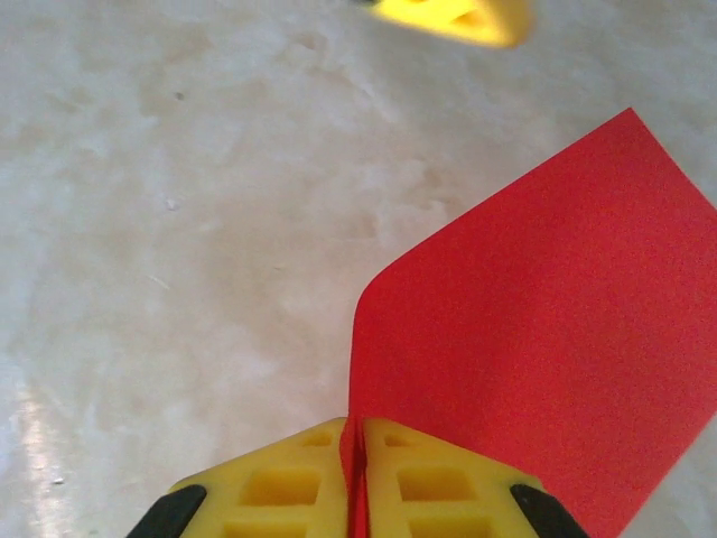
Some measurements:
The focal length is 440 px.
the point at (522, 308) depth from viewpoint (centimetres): 15.4
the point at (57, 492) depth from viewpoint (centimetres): 11.8
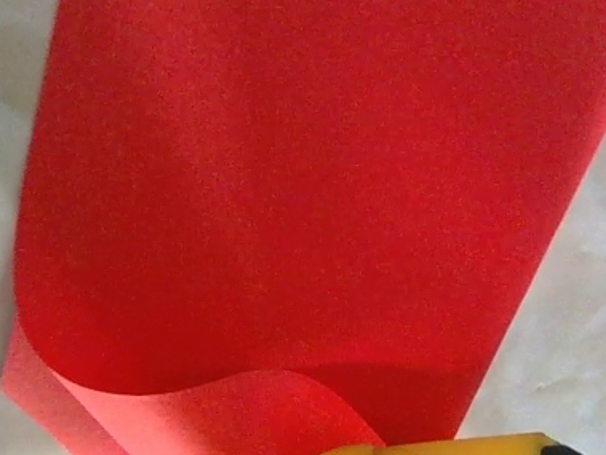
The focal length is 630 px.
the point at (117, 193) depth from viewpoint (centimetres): 8.2
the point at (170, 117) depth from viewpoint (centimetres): 8.2
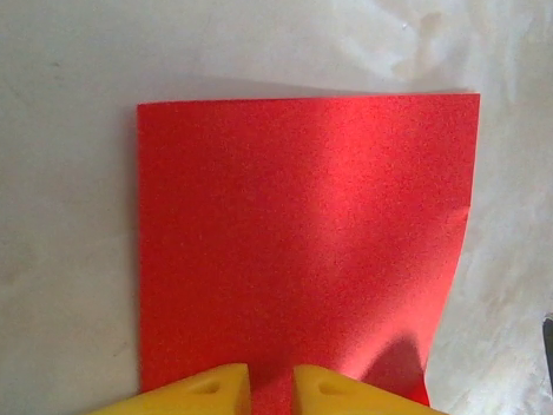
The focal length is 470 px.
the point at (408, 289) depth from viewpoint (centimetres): 12.6
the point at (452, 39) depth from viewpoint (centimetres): 11.1
